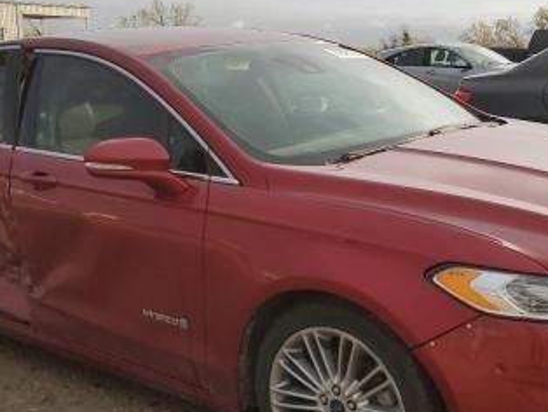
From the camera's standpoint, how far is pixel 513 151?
3327mm

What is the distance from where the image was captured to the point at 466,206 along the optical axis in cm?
262

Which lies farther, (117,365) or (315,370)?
(117,365)

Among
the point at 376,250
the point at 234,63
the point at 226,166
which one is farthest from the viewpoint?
the point at 234,63

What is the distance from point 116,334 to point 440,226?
1.47m

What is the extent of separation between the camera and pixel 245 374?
10.00 feet

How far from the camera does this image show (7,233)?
389 centimetres

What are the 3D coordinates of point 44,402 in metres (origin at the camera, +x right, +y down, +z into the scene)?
(-0.98, 0.84, 3.82)

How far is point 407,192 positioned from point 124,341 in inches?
52.0

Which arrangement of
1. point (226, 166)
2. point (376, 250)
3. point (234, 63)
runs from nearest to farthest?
point (376, 250) < point (226, 166) < point (234, 63)

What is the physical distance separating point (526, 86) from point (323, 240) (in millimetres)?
5008

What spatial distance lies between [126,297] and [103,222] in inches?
11.6

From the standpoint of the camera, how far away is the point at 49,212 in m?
3.64

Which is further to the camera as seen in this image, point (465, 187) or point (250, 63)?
point (250, 63)

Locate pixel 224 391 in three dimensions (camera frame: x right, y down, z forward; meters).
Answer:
(-0.17, 0.65, 3.12)

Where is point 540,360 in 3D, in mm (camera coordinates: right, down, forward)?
(710, 412, 2369)

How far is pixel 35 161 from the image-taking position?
3.76 m

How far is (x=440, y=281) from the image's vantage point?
249 centimetres

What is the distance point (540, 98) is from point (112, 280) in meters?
4.76

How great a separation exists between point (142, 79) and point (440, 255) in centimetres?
149

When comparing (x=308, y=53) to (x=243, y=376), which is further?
(x=308, y=53)

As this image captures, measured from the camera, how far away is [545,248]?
95.7 inches

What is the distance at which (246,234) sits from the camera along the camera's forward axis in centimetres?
294
